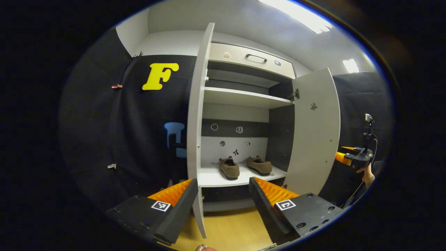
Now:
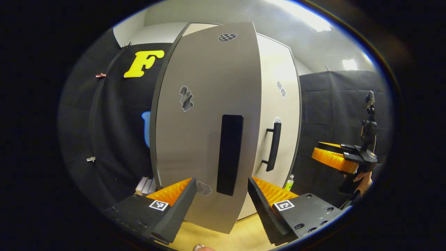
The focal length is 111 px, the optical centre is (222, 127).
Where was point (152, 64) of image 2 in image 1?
[169, 77]
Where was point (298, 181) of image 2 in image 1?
hidden
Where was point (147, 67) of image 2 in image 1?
[164, 80]
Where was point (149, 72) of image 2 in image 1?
[167, 85]
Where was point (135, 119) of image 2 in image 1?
[158, 129]
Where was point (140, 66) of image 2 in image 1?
[157, 79]
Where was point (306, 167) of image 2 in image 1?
hidden
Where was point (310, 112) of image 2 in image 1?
hidden
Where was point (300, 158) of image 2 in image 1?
hidden
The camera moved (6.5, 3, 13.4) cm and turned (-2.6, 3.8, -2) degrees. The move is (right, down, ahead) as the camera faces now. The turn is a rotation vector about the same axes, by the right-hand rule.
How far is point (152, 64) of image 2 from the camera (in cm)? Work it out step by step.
Match in image 1: (169, 77)
Lens distortion: too large to triangulate
Depth ≈ 65.6 cm
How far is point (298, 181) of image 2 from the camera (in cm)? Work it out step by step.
Match in image 1: hidden, so can't triangulate
Depth ≈ 86.1 cm
